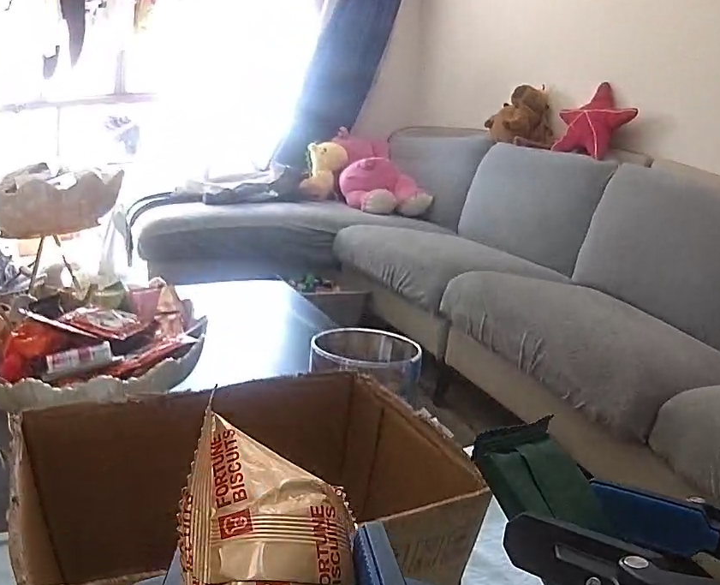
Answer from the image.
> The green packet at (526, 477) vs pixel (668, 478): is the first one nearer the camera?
yes
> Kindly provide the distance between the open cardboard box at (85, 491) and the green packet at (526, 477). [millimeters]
265 millimetres
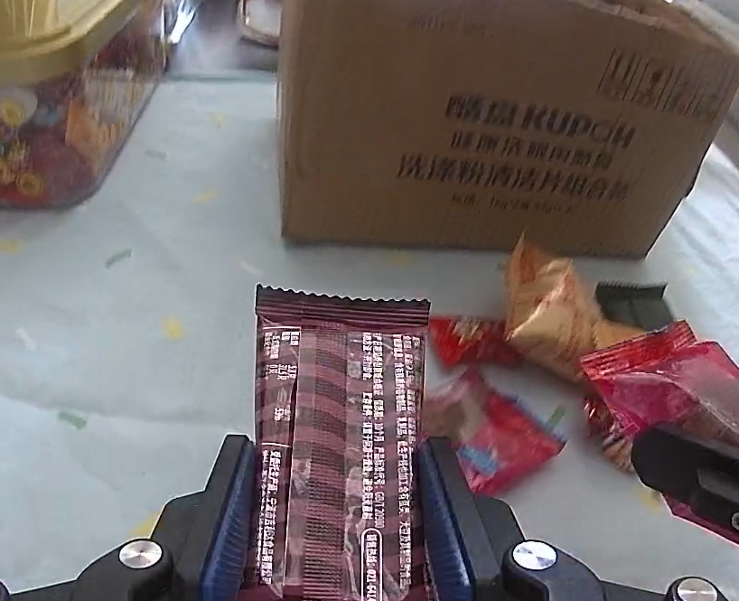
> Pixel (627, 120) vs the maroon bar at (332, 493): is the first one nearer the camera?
no
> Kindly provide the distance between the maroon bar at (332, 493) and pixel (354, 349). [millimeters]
35 millimetres
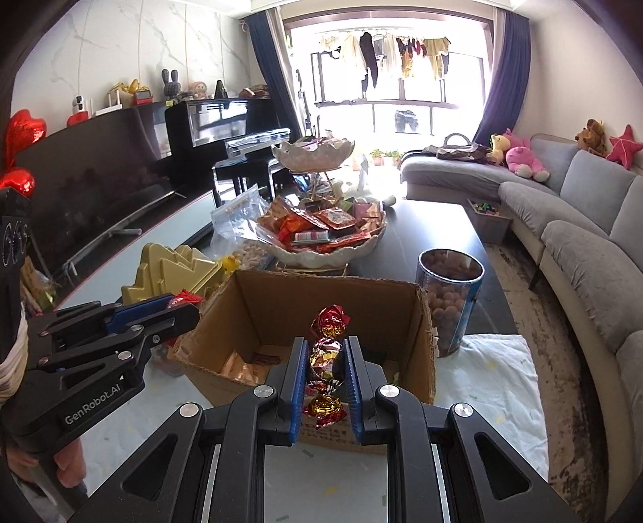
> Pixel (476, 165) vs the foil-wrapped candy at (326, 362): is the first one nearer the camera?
no
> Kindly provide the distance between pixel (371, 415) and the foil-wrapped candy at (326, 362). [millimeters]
40 millimetres
